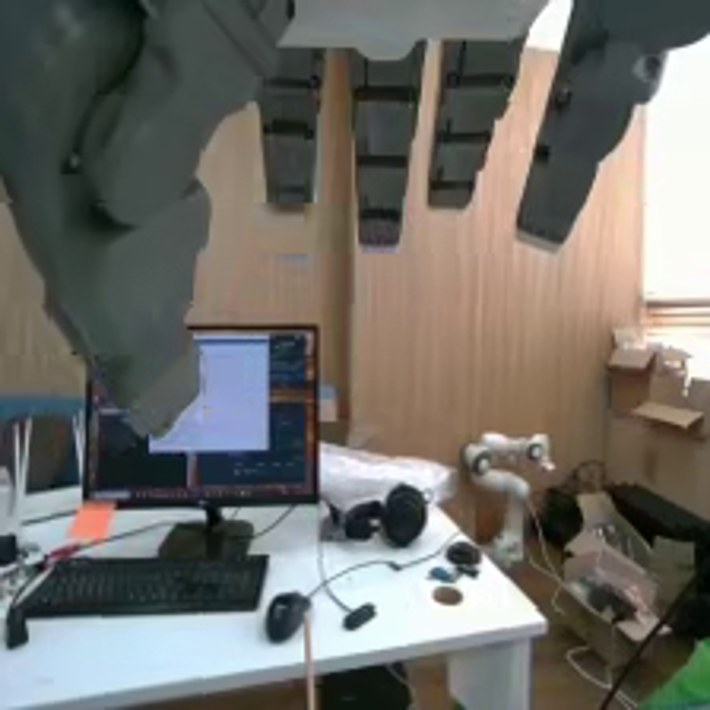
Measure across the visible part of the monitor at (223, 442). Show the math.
Physical size ≈ 52.2 cm
Endpoints: (87, 442), (315, 442)
Apparent size = 315 - 87 = 228 px
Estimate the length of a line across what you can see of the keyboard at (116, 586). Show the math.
Physical size ≈ 43.2 cm
Endpoints: (36, 588), (261, 584)
Apparent size = sqrt((261 - 36)^2 + (588 - 584)^2) = 225 px
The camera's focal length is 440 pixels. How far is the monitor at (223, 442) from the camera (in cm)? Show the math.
Distance from the camera = focal length * physical size / apparent size = 440 * 52.2 / 228 = 100.7 cm
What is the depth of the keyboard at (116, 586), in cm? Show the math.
Distance from the camera = focal length * physical size / apparent size = 440 * 43.2 / 225 = 84.5 cm
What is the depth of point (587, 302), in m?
2.985
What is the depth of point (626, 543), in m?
2.182
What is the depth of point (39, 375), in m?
2.426
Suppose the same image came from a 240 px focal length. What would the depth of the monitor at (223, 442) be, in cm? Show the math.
Distance from the camera = focal length * physical size / apparent size = 240 * 52.2 / 228 = 54.9 cm
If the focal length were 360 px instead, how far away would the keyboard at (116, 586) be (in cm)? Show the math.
Distance from the camera = focal length * physical size / apparent size = 360 * 43.2 / 225 = 69.1 cm
